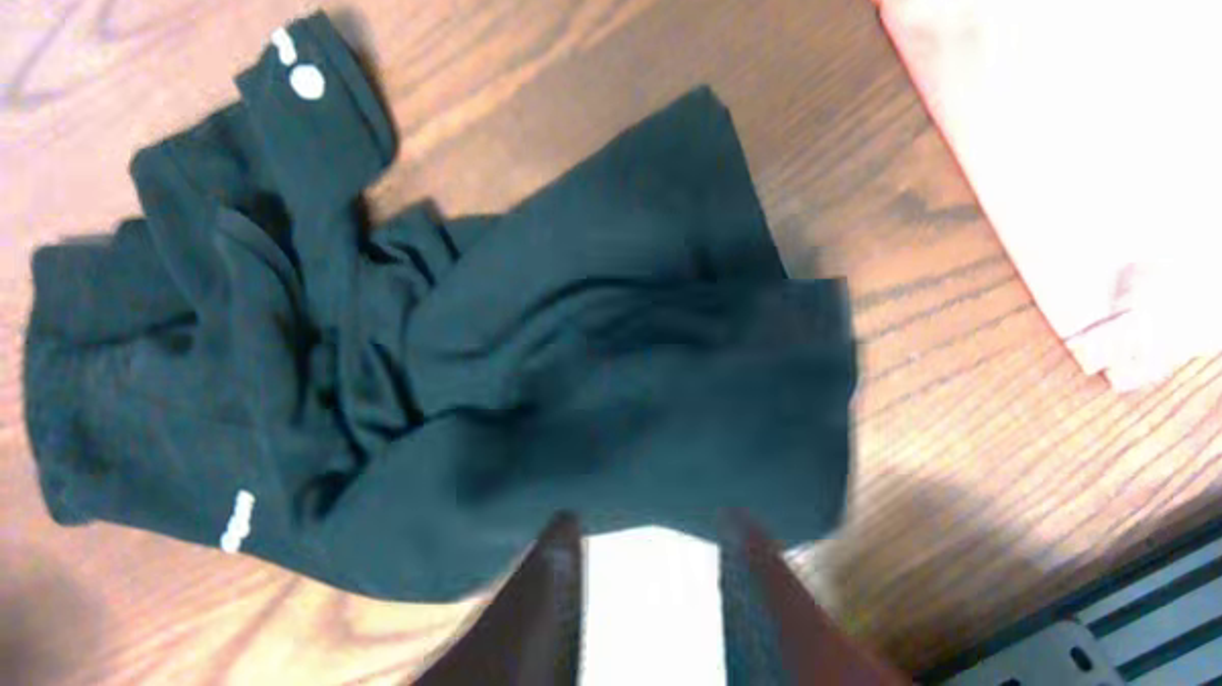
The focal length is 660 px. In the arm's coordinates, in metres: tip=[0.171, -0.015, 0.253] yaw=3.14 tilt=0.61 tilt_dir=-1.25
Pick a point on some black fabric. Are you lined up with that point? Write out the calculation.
Black fabric: at (440, 379)
Spot straight below the gripper: (751, 457)
Error right in the picture ≈ -0.171 m
Error up in the picture ≈ 0.039 m
Picture right, in the arm's axes = (cos(yaw), sin(yaw)) = (cos(3.14), sin(3.14)) = (-1.000, 0.002)
Picture up, in the arm's axes = (-sin(yaw), cos(yaw)) = (-0.002, -1.000)
Move = error right × picture right + error up × picture up = -0.171 × (-1.000, 0.002) + 0.039 × (-0.002, -1.000) = (0.171, -0.039) m
Target = tip + move = (0.171, -0.015) + (0.171, -0.039) = (0.342, -0.054) m
Length of the move = √(0.171² + (-0.039)²) = 0.175 m
Lined up (within 0.02 m)? 0.175 ≥ 0.02, so no
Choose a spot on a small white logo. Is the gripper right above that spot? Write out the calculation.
Small white logo: at (241, 516)
Spot straight below the gripper: (751, 457)
Error right in the picture ≈ -0.300 m
Error up in the picture ≈ -0.040 m
Picture right, in the arm's axes = (cos(yaw), sin(yaw)) = (cos(3.14), sin(3.14)) = (-1.000, 0.002)
Picture up, in the arm's axes = (-sin(yaw), cos(yaw)) = (-0.002, -1.000)
Move = error right × picture right + error up × picture up = -0.300 × (-1.000, 0.002) + (-0.040) × (-0.002, -1.000) = (0.300, 0.039) m
Target = tip + move = (0.171, -0.015) + (0.300, 0.039) = (0.471, 0.024) m
Length of the move = √(0.300² + 0.039²) = 0.303 m
Lined up (within 0.02 m)? 0.303 ≥ 0.02, so no
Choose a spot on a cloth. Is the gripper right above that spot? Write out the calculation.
Cloth: at (1106, 68)
Spot straight below the gripper: (751, 457)
Error right in the picture ≈ 0.183 m
Error up in the picture ≈ 0.197 m
Picture right, in the arm's axes = (cos(yaw), sin(yaw)) = (cos(3.14), sin(3.14)) = (-1.000, 0.002)
Picture up, in the arm's axes = (-sin(yaw), cos(yaw)) = (-0.002, -1.000)
Move = error right × picture right + error up × picture up = 0.183 × (-1.000, 0.002) + 0.197 × (-0.002, -1.000) = (-0.183, -0.197) m
Target = tip + move = (0.171, -0.015) + (-0.183, -0.197) = (-0.012, -0.212) m
Length of the move = √((-0.183)² + (-0.197)²) = 0.269 m
Lined up (within 0.02 m)? 0.269 ≥ 0.02, so no
